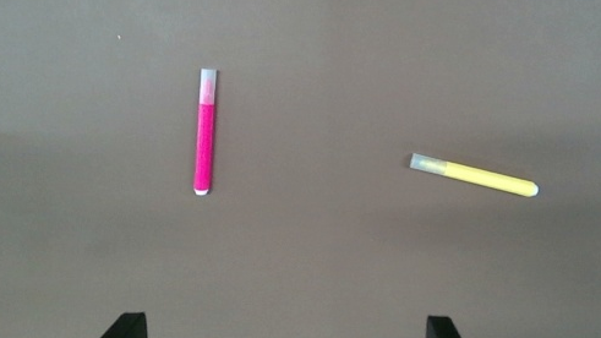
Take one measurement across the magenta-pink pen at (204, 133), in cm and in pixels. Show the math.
Actual span ~ 13.3 cm
Opposite edges: (201, 195), (209, 69)
Span in pixels = sqrt((209 - 201)**2 + (195 - 69)**2) = 126 px
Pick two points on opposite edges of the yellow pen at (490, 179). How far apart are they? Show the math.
Actual span ~ 13.3 cm
Opposite edges: (412, 160), (538, 191)
Span in pixels = sqrt((538 - 412)**2 + (191 - 160)**2) = 130 px
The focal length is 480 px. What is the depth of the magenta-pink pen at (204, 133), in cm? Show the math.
Distance = focal length * actual span / span in pixels = 480 * 13.3 / 126 = 50.7 cm
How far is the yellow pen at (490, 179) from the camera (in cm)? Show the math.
Distance = focal length * actual span / span in pixels = 480 * 13.3 / 130 = 49.1 cm
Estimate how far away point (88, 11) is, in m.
0.482
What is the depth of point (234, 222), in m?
0.518
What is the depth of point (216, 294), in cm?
53.7
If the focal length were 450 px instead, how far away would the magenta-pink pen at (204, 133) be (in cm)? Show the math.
Distance = focal length * actual span / span in pixels = 450 * 13.3 / 126 = 47.5 cm
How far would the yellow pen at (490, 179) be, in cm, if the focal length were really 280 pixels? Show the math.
Distance = focal length * actual span / span in pixels = 280 * 13.3 / 130 = 28.6 cm
